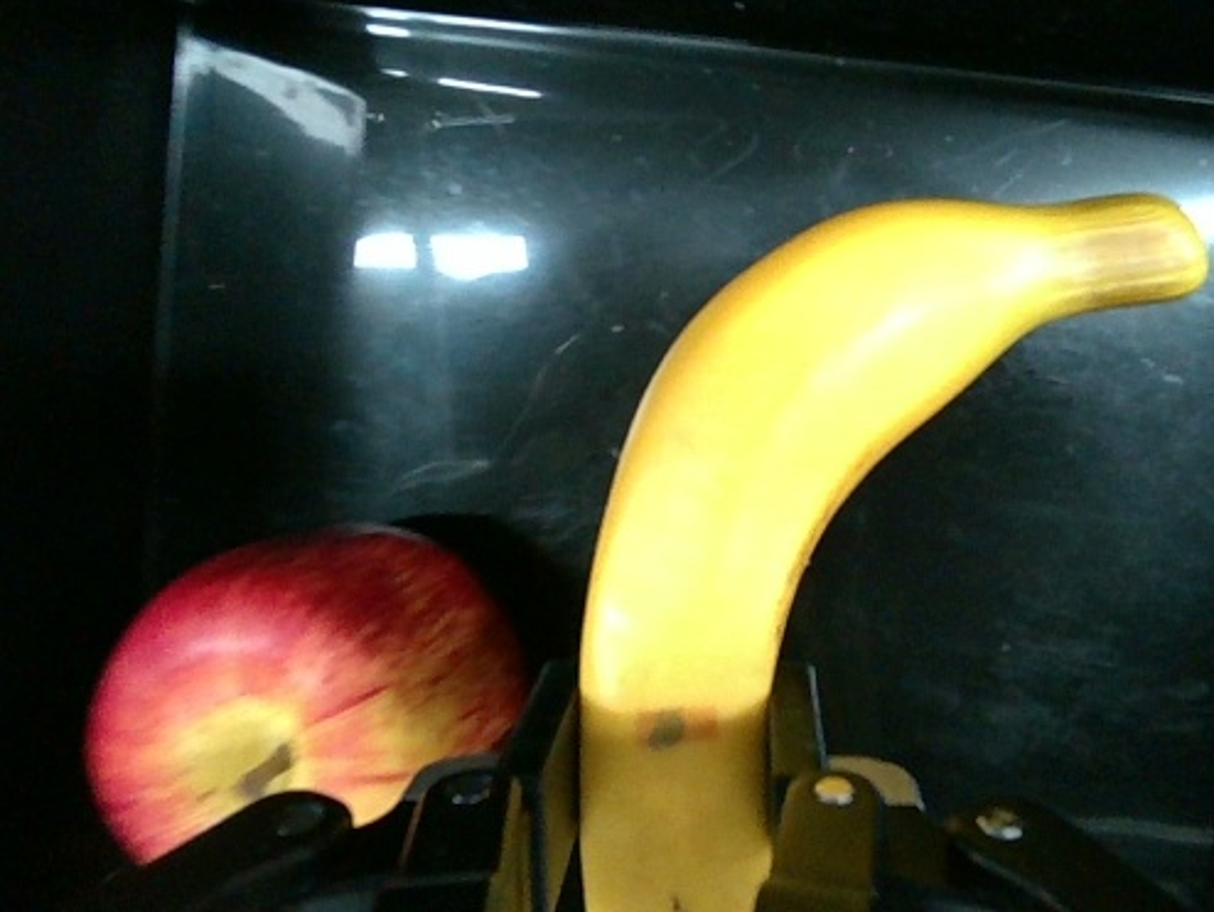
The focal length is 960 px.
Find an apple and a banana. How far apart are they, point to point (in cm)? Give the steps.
Apple: at (330, 662), depth: about 15.9 cm
Banana: at (861, 325), depth: about 13.9 cm
Offset in the image plane: about 10.2 cm
Depth offset = 15.9 - 13.9 = 2.0 cm
Distance = sqrt(offset in the image plane^2 + depth offset^2) = sqrt(10.2^2 + 2.0^2) = 10.4 cm
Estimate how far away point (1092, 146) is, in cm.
19.5
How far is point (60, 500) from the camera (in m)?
0.199
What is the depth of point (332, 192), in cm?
21.3
